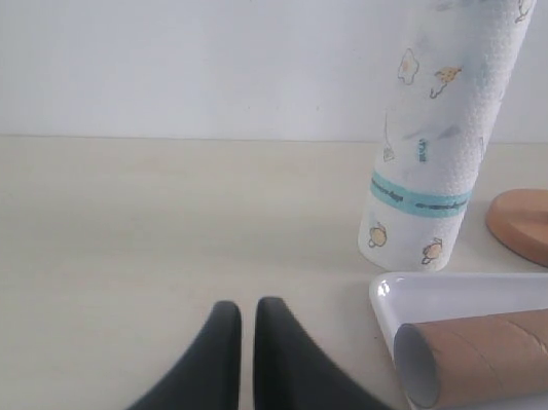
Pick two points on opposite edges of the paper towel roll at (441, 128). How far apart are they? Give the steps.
Physical size ≈ 7.9 cm
Edge pixels: (386, 110), (487, 144)
Size in the image = sqrt((487 - 386)^2 + (144 - 110)^2) = 107 px
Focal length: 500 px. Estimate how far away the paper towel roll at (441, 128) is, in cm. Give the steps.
Distance = focal length * physical size / size in the image = 500 * 7.9 / 107 = 36.9 cm
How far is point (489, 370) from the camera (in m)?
0.28
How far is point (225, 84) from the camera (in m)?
0.63
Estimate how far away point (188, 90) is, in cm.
63.7
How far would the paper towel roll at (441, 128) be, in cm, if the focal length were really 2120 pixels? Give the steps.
Distance = focal length * physical size / size in the image = 2120 * 7.9 / 107 = 156.5 cm
